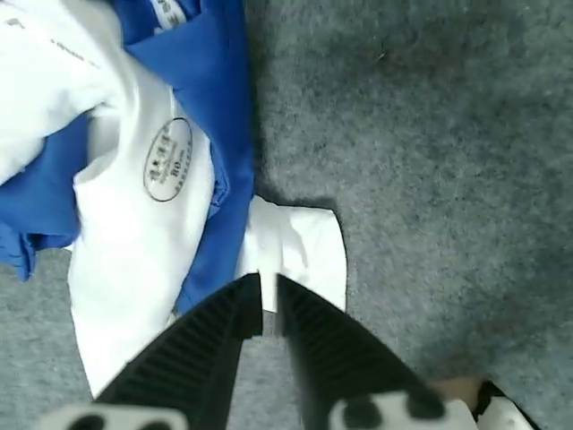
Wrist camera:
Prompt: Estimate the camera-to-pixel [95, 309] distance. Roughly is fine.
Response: Somewhere near 183 millimeters.

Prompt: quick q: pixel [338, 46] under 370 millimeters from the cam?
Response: yes

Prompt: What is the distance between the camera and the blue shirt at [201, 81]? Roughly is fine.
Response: About 148 millimeters from the camera.

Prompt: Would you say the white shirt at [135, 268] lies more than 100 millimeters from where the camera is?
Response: yes

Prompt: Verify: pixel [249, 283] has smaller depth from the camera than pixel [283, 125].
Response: yes

